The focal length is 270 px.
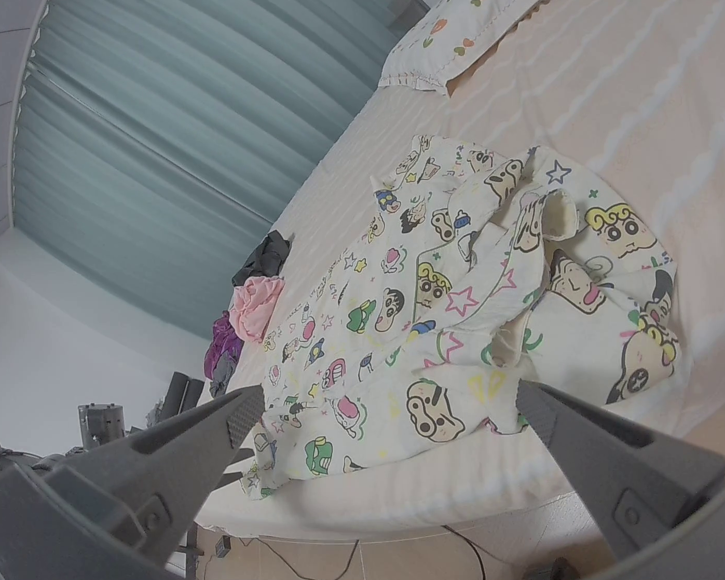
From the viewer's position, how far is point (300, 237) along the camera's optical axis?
832 mm

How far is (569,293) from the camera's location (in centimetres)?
13.4

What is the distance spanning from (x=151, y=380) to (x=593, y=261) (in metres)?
3.116

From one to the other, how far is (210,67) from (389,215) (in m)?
1.659

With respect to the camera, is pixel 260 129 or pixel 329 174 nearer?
pixel 329 174

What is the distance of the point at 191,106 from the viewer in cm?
125.8

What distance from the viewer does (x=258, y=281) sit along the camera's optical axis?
0.725 meters

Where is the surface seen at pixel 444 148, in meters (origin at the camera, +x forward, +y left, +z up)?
(0.324, -0.111, 0.193)

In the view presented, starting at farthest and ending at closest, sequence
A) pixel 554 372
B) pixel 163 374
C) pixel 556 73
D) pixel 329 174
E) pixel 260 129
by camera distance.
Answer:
1. pixel 163 374
2. pixel 260 129
3. pixel 329 174
4. pixel 556 73
5. pixel 554 372

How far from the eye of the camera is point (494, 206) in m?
0.213

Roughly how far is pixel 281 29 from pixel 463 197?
1648 mm

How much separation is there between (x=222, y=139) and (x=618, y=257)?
6.248 feet

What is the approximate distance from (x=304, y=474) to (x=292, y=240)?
74.8 centimetres

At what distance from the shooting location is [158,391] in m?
2.186

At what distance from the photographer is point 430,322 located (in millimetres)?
212

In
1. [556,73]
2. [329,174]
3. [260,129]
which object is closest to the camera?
[556,73]

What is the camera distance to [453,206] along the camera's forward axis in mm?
249

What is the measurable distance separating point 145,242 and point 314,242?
2026 millimetres

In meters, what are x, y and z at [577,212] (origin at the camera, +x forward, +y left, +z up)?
(0.144, -0.146, 0.049)

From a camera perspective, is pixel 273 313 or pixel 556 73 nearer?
pixel 556 73

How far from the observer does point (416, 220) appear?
0.332 metres

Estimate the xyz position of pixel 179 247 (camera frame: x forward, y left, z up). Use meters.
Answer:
(1.906, 1.464, 0.299)
